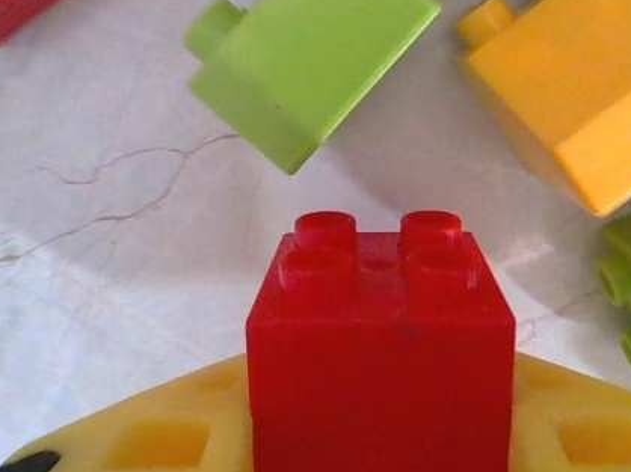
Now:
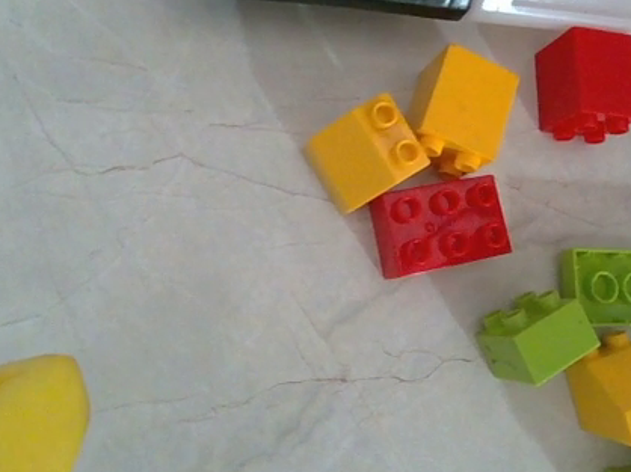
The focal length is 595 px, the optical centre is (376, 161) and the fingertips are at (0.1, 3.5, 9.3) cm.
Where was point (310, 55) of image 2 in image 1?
out of view
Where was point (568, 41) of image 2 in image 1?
out of view
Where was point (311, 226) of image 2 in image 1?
out of view
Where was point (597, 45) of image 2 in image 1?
out of view
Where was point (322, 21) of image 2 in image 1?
out of view
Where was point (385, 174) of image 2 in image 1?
out of view
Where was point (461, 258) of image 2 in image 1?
out of view
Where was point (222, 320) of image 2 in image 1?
out of view
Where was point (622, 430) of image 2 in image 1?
[568, 182]
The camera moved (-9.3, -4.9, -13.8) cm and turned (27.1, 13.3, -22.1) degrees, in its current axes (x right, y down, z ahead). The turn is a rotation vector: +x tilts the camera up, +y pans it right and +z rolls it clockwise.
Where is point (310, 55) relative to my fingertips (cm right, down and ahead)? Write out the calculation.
In image 1: out of view, so can't triangulate
Estimated depth ≈ 24.5 cm
Right of the camera = (x - centre x) × depth / focal length = (310 - 376) × 24.5 / 595 = -2.7 cm
Down from the camera = (y - centre y) × depth / focal length = (55 - 161) × 24.5 / 595 = -4.4 cm
From the fingertips = (right, down, depth) - fingertips = (-2.7, -4.4, 24.5) - (0.1, 3.5, 9.3) = (-2.8, -7.9, 15.2) cm
Is that point where the fingertips would close? no
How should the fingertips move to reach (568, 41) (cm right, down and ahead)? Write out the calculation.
In image 1: out of view, so can't triangulate
Estimated depth ≈ 25.2 cm
Right of the camera = (x - centre x) × depth / focal length = (568 - 376) × 25.2 / 595 = 8.1 cm
Down from the camera = (y - centre y) × depth / focal length = (41 - 161) × 25.2 / 595 = -5.1 cm
From the fingertips = (right, down, depth) - fingertips = (8.1, -5.1, 25.2) - (0.1, 3.5, 9.3) = (8.0, -8.6, 15.9) cm
Is that point where the fingertips would close? no
